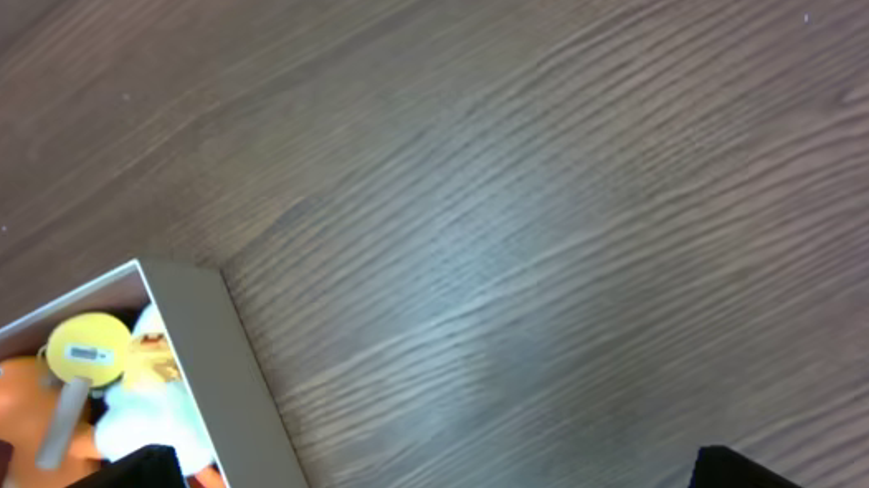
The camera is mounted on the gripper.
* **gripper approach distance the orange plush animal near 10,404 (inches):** 8.5
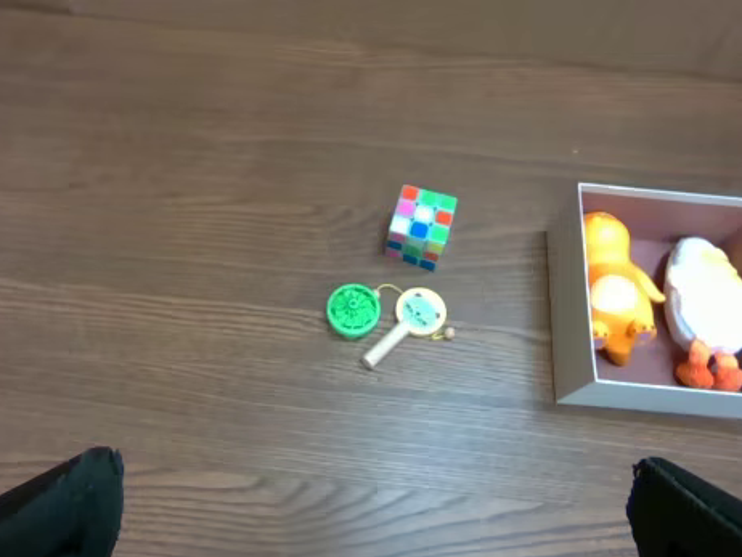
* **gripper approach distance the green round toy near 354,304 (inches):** 14.9
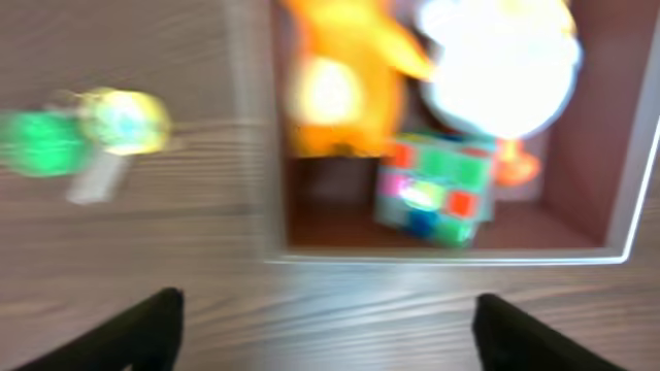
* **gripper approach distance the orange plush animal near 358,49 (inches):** 4.9
